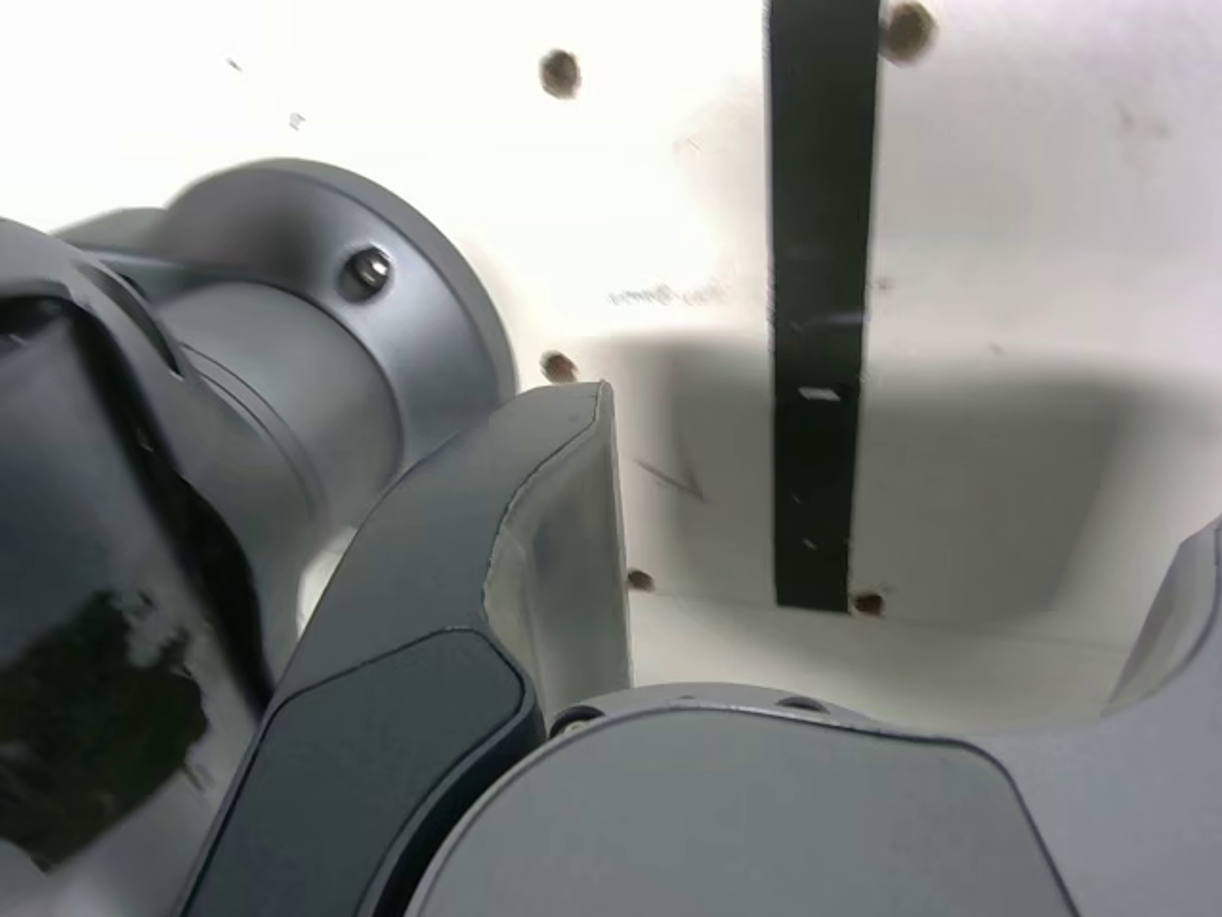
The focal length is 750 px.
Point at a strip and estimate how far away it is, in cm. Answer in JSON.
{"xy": [820, 287], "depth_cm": 15.6}
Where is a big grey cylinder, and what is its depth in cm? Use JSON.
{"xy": [287, 365], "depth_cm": 15.5}
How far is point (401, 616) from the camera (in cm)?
7.7
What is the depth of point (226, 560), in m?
0.135
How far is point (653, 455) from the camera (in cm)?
19.3
